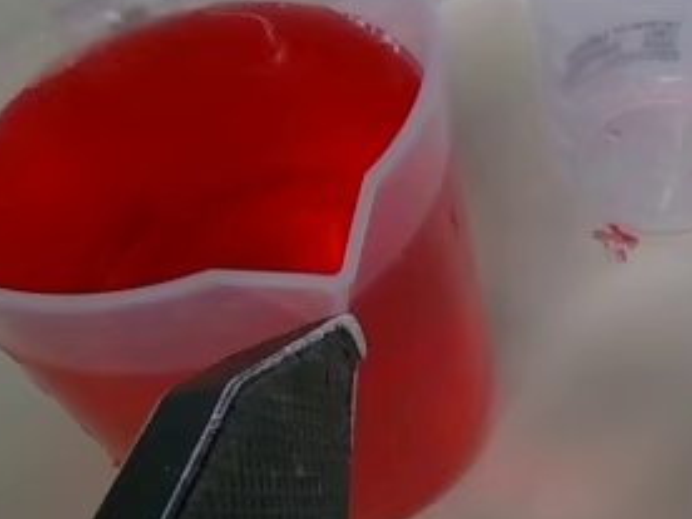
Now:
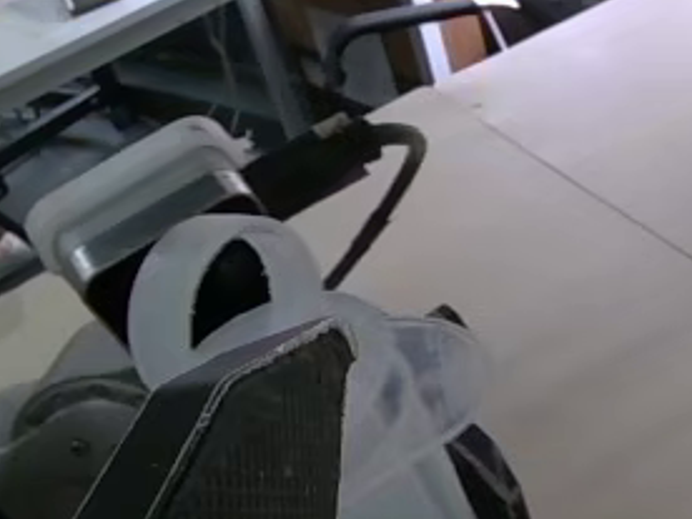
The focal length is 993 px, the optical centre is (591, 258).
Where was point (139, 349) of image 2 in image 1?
out of view
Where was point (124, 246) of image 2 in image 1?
out of view
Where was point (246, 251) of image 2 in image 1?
out of view
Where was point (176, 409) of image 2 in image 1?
on the gripper
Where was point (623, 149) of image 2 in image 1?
out of view
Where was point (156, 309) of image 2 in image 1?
out of view
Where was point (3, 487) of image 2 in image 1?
out of view
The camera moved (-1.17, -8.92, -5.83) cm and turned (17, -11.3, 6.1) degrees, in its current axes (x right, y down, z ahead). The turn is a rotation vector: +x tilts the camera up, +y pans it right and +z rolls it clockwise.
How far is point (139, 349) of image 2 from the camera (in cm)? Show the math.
In image 1: out of view, so can't triangulate
Depth ≈ 20.1 cm
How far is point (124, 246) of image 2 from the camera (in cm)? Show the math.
In image 1: out of view, so can't triangulate
Depth ≈ 21.1 cm
